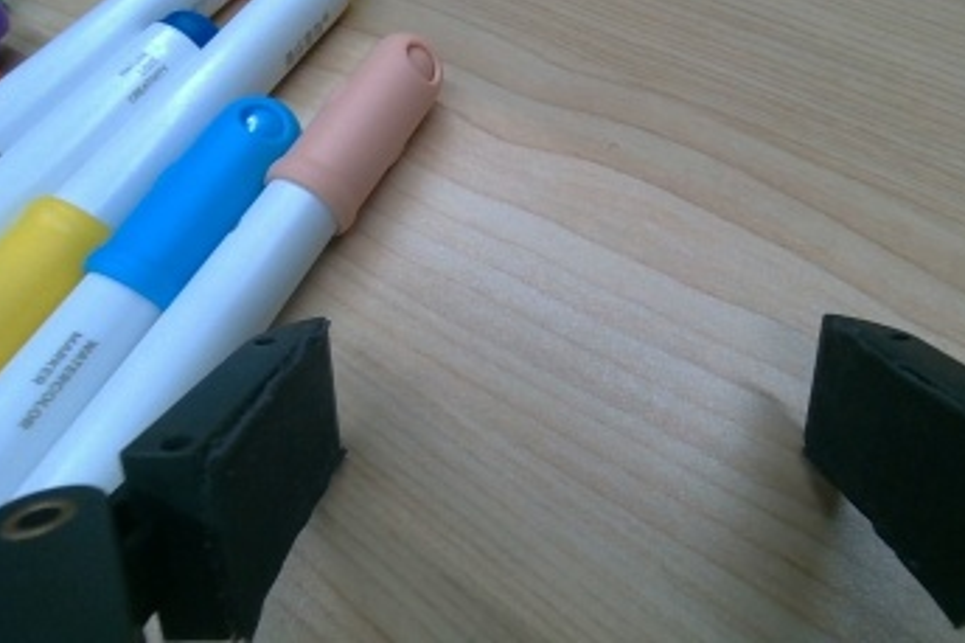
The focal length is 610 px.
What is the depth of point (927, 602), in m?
0.089
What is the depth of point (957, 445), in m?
0.062
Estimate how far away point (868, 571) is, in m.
0.091
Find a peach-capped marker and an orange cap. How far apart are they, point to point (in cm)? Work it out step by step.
Peach-capped marker: at (326, 175), depth ≈ 10.8 cm
Orange cap: at (349, 144), depth ≈ 11.2 cm
Gap in the image plane ≈ 0.7 cm
Depth gap = 11.2 - 10.8 = 0.4 cm
Straight-line distance = sqrt(gap in the image plane^2 + depth gap^2) = sqrt(0.7^2 + 0.4^2) = 0.8 cm
